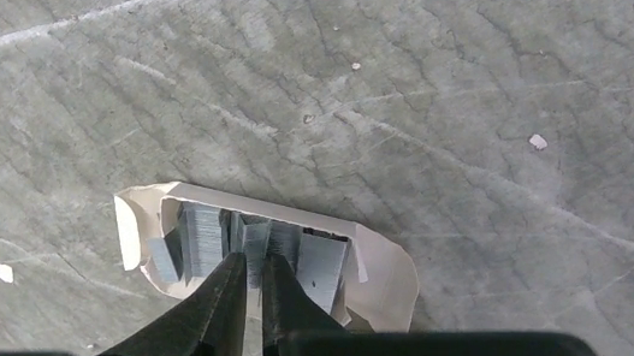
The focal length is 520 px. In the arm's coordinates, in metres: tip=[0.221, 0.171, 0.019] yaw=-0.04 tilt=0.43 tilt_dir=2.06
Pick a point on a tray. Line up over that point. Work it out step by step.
Tray: pixel (385, 277)
Where the gripper would land: (265, 243)
Error right in the picture ≈ 0.037 m
Error up in the picture ≈ -0.007 m
Picture right, in the arm's axes = (cos(yaw), sin(yaw)) = (cos(-0.04), sin(-0.04)) = (0.999, -0.040)
Picture up, in the arm's axes = (-sin(yaw), cos(yaw)) = (0.040, 0.999)
Move = error right · picture right + error up · picture up = 0.037 · (0.999, -0.040) + (-0.007) · (0.040, 0.999) = (0.037, -0.008) m
Goal = tip + move = (0.221, 0.171) + (0.037, -0.008) = (0.258, 0.163) m
Distance to move = √(0.037² + (-0.008)²) = 0.038 m
Lined up before the move (within 0.02 m)? 0.038 ≥ 0.02, so no
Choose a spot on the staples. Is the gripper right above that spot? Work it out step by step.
Staples: pixel (199, 237)
Where the gripper would land: (265, 243)
Error right in the picture ≈ -0.017 m
Error up in the picture ≈ 0.005 m
Picture right, in the arm's axes = (cos(yaw), sin(yaw)) = (cos(-0.04), sin(-0.04)) = (0.999, -0.040)
Picture up, in the arm's axes = (-sin(yaw), cos(yaw)) = (0.040, 0.999)
Move = error right · picture right + error up · picture up = -0.017 · (0.999, -0.040) + 0.005 · (0.040, 0.999) = (-0.017, 0.006) m
Goal = tip + move = (0.221, 0.171) + (-0.017, 0.006) = (0.204, 0.177) m
Distance to move = √((-0.017)² + 0.006²) = 0.018 m
Lined up (within 0.02 m)? 0.018 < 0.02, so yes
